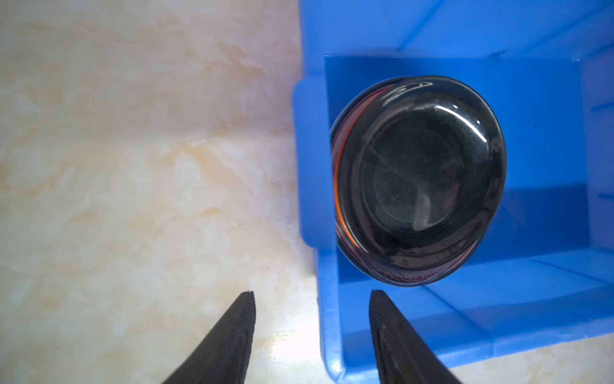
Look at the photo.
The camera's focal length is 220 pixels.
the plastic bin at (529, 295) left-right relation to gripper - Right.
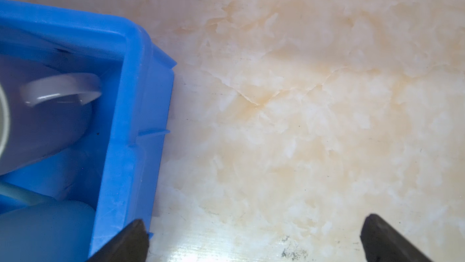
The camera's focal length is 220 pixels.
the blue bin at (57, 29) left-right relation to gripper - Left.
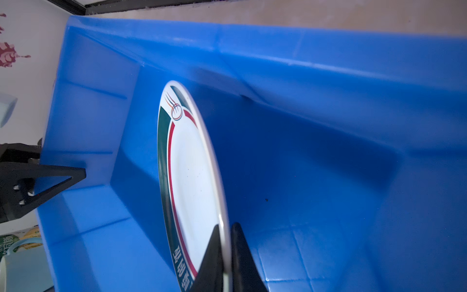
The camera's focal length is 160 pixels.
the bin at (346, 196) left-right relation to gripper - Right.
